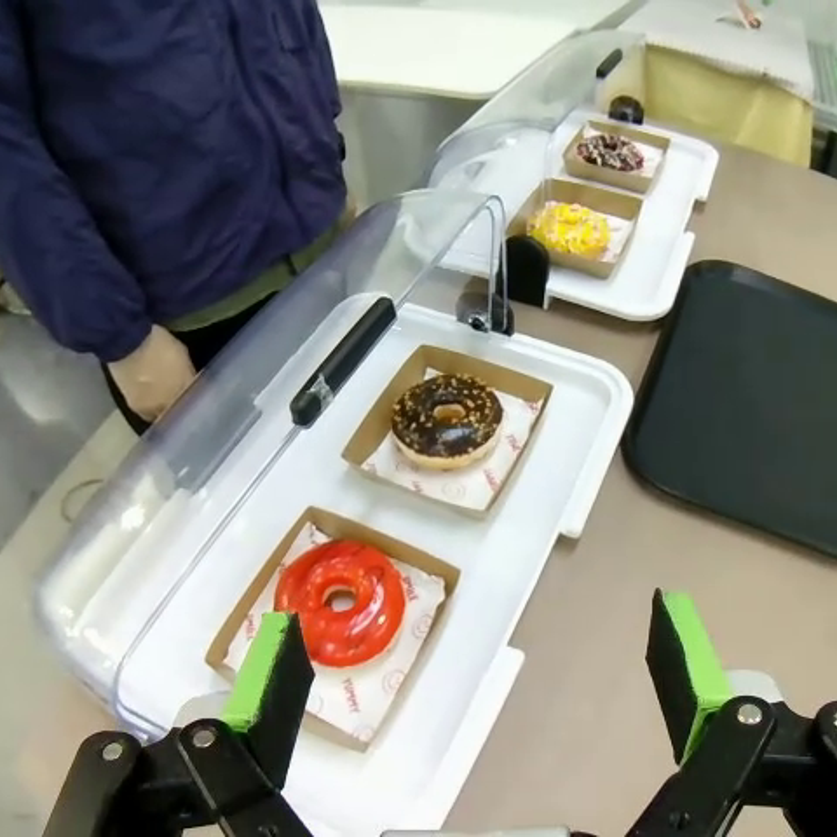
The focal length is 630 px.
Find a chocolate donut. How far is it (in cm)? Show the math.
Pixel: (447, 419)
Opposite edges: (398, 446), (496, 397)
Span in pixels = √((496 - 398)² + (446 - 397)²) = 110 px
Real span ≈ 9.3 cm
Depth = focal length · real span / span in pixels = 630 · 9.3 / 110 = 53.3 cm
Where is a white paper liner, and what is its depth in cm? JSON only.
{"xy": [353, 698], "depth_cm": 40.2}
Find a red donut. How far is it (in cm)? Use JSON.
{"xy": [349, 637], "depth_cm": 39.6}
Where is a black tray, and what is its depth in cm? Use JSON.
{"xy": [764, 414], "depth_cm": 54.5}
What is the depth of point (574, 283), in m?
0.648
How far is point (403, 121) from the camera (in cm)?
168.1
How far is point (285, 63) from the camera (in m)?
0.574
